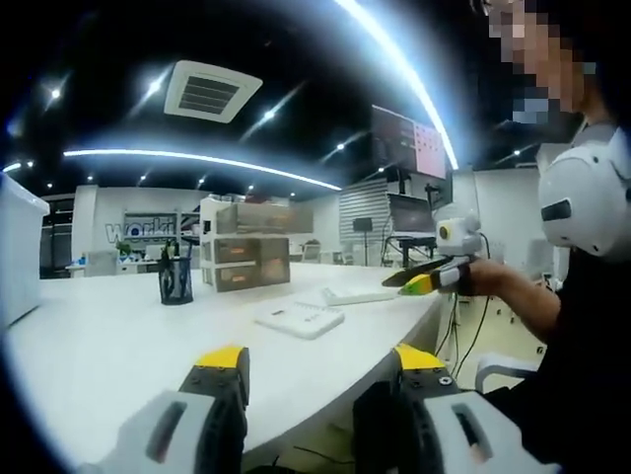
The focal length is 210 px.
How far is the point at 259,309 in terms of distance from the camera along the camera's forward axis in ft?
1.173

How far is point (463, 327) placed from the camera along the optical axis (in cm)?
165.1

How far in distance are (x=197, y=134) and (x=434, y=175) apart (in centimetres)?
340.3

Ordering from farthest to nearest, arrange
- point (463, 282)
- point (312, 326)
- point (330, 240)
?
point (330, 240)
point (463, 282)
point (312, 326)

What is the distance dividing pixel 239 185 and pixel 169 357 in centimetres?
562.3

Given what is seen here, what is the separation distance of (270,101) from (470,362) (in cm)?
352.1

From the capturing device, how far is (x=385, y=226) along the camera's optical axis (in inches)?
193.43

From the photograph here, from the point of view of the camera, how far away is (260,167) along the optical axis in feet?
13.114

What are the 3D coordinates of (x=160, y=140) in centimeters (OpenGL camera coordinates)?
(-269.8, 184.5, -237.0)

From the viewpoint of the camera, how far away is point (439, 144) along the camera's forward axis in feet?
3.474

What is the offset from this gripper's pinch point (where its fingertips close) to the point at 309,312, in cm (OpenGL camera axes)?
(-1.4, -4.2, -17.7)

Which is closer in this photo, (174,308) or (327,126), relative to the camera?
(174,308)

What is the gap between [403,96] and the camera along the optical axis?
6.766 ft

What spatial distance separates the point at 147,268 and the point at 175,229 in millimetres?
2195

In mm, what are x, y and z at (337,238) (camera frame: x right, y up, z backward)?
(492, 324, -5806)

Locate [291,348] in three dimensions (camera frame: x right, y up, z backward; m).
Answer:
(-0.032, -0.108, -0.212)

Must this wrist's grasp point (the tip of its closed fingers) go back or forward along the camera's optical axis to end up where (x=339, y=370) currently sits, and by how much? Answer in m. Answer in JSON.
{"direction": "forward", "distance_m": 0.041}

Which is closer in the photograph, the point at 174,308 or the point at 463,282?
the point at 463,282

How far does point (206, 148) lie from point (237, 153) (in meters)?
0.627

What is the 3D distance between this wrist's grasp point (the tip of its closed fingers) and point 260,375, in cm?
8.5

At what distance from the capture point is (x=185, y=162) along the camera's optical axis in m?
3.437

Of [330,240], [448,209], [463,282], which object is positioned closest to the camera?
[463,282]

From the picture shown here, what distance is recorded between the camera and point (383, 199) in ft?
16.386

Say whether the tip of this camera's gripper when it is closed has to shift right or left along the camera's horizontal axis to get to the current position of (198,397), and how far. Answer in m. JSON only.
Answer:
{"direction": "left", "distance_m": 0.033}

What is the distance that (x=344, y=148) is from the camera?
12.101ft

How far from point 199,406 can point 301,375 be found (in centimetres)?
13.8

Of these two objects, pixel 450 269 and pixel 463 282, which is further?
pixel 463 282
